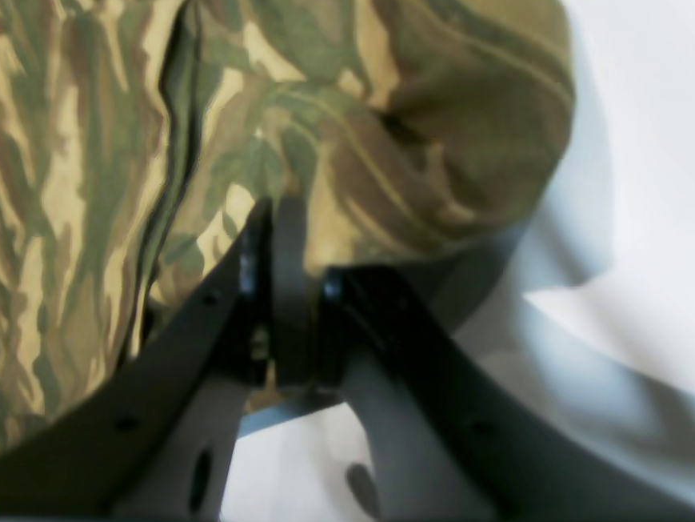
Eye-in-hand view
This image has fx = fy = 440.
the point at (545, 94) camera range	9.8 centimetres
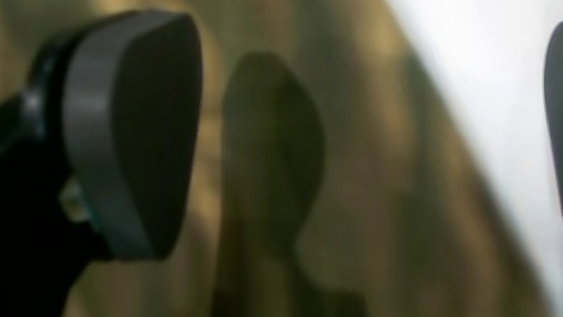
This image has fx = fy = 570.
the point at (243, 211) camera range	11.9 centimetres
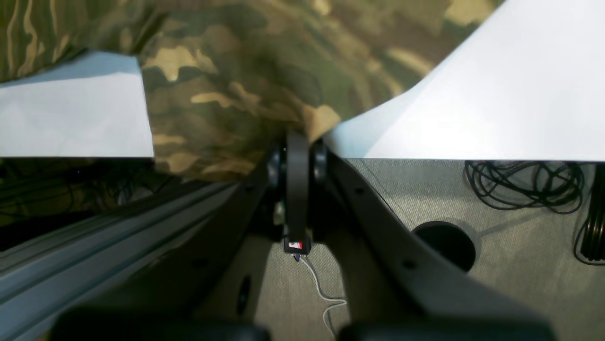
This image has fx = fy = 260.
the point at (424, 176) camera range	82.9 centimetres
